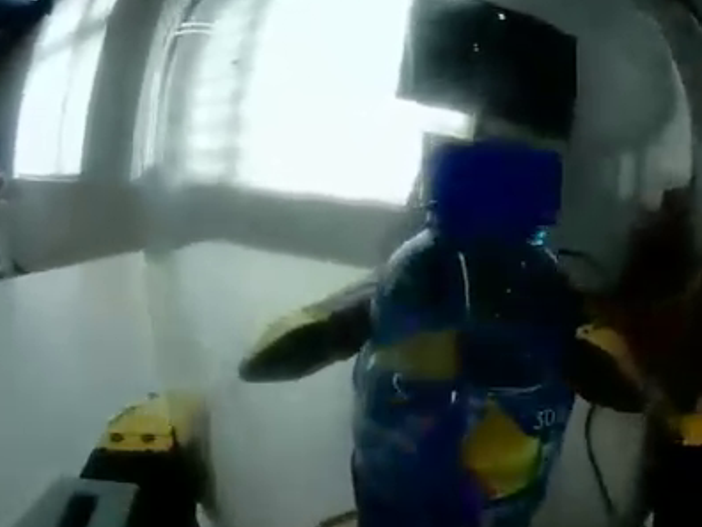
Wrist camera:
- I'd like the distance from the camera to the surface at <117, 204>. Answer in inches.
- 64 in
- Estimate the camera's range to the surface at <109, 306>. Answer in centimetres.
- 53 cm
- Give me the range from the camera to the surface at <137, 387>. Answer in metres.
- 0.33 m
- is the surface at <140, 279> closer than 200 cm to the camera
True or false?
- true
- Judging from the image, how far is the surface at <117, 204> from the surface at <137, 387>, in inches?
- 65 in
